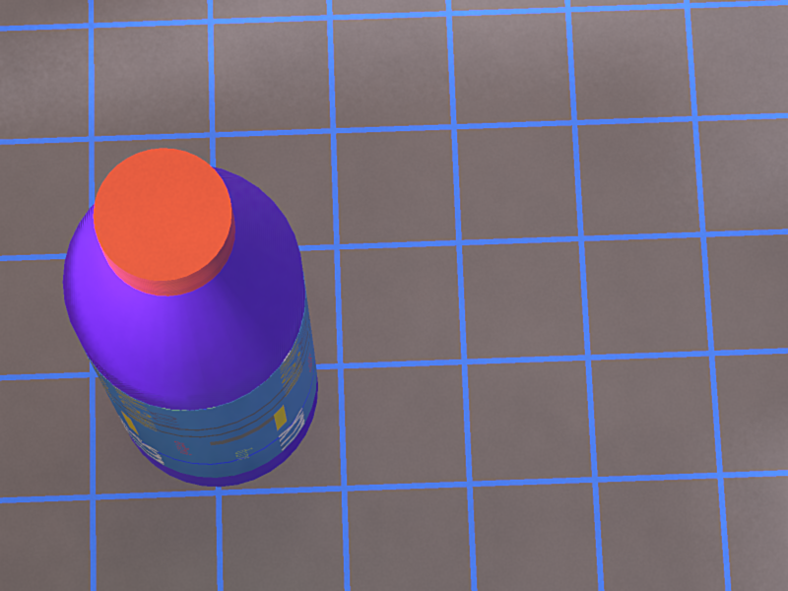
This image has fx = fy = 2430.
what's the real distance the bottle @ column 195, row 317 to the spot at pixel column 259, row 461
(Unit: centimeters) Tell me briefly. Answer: Roughly 12.5 centimeters in a straight line.
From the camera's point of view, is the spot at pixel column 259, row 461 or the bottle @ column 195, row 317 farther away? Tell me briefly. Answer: The spot at pixel column 259, row 461, by depth.
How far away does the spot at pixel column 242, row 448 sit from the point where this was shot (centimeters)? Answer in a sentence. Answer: The spot at pixel column 242, row 448 sits about 64.1 centimeters away.
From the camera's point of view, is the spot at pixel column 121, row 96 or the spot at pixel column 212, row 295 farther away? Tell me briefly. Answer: The spot at pixel column 121, row 96, by depth.
